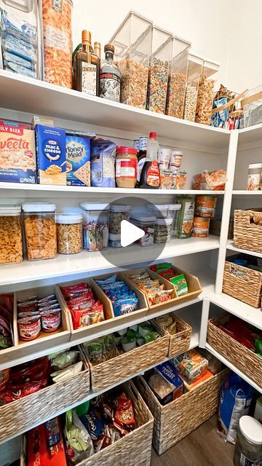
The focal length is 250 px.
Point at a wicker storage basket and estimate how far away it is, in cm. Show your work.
Location: (181, 411)
Edge pixels: (153, 428), (228, 373)
Span in the image = sqrt((228 - 153)**2 + (428 - 373)**2) = 93 px
Actual span ~ 35.0 cm
Depth = focal length * actual span / span in the image = 250 * 35.0 / 93 = 94.1 cm
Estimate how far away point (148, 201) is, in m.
1.002
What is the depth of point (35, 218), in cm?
67.9
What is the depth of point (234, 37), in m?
1.103
